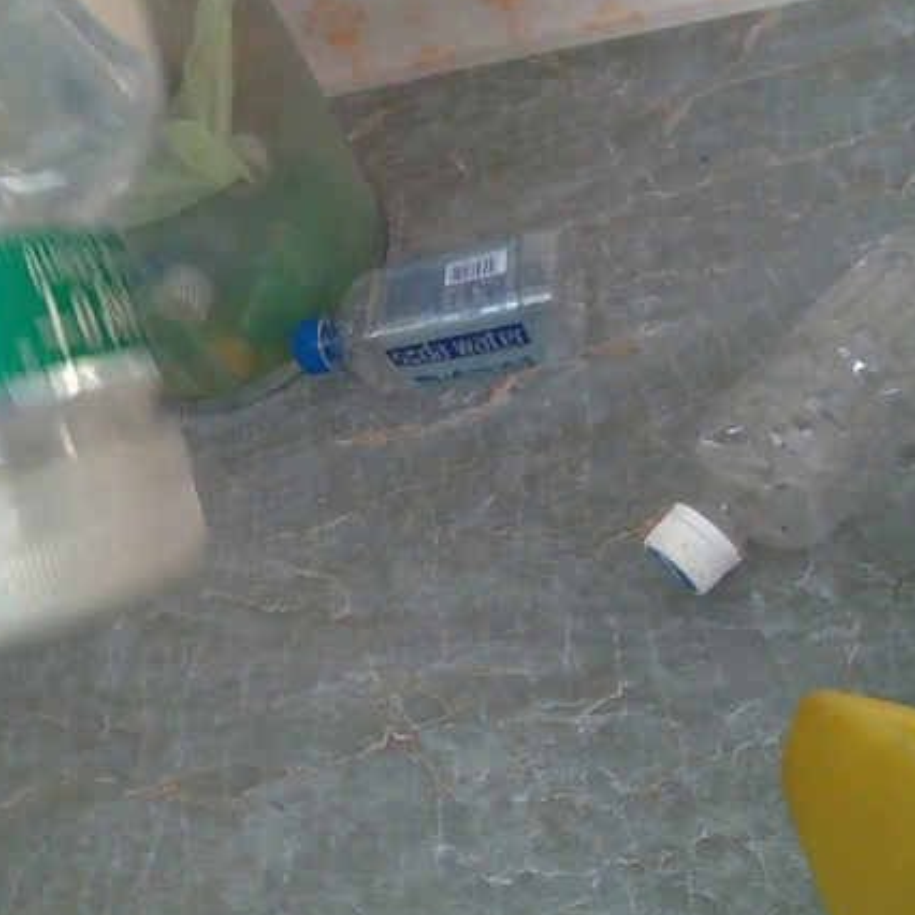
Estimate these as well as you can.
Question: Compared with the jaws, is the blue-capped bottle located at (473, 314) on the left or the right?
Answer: right

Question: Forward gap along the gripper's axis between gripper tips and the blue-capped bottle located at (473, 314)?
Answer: 32.2 cm

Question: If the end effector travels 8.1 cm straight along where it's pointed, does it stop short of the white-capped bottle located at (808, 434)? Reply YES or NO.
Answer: YES

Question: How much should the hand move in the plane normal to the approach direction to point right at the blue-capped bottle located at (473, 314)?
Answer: right 5.4 cm and down 6.2 cm

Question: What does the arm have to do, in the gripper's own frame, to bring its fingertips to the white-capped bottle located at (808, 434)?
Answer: right 16.0 cm, down 6.5 cm and forward 19.8 cm

